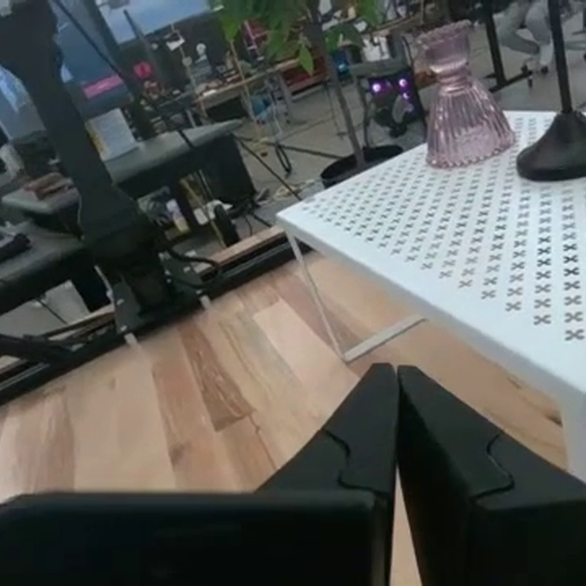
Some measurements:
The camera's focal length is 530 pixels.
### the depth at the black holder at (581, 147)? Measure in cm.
31.1 cm

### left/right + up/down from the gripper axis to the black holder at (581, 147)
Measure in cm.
12.8 cm to the right; 2.9 cm up

